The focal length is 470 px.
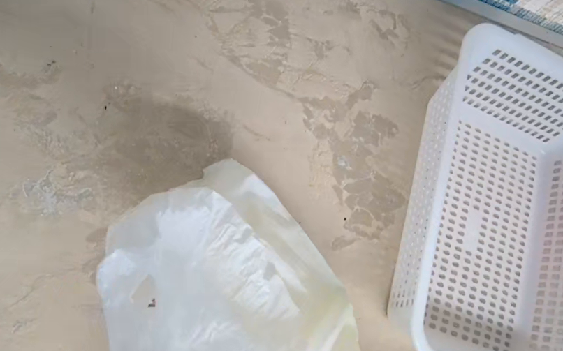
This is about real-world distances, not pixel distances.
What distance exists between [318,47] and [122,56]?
0.230 m

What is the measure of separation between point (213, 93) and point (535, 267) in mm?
460

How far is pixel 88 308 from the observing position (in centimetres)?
42.8

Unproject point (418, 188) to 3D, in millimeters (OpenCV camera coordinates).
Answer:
(153, 17, 555)

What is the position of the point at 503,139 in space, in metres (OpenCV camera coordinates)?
(0.290, -0.041, 0.659)

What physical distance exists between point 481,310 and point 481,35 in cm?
30.2

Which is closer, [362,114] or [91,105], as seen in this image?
[91,105]

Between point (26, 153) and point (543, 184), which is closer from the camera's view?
point (26, 153)

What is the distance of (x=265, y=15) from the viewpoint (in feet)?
1.873

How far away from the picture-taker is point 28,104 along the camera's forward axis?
45.3 cm

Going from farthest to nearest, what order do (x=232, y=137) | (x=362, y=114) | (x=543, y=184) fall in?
(x=543, y=184) > (x=362, y=114) > (x=232, y=137)

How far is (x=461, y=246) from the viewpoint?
598 mm

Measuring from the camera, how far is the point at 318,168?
552 mm

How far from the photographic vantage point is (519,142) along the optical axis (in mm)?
668

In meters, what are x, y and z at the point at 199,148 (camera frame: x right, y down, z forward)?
(-0.092, -0.025, 0.505)

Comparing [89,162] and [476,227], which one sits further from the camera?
[476,227]

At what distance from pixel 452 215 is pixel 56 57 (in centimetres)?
48.6

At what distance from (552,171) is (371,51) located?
0.964 feet

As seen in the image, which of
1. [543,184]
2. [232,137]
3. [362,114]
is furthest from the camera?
[543,184]

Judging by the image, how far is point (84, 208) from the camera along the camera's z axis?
44.8 cm

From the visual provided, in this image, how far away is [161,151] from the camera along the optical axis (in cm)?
49.0

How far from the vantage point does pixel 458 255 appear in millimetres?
593

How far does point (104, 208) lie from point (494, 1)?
0.606 meters
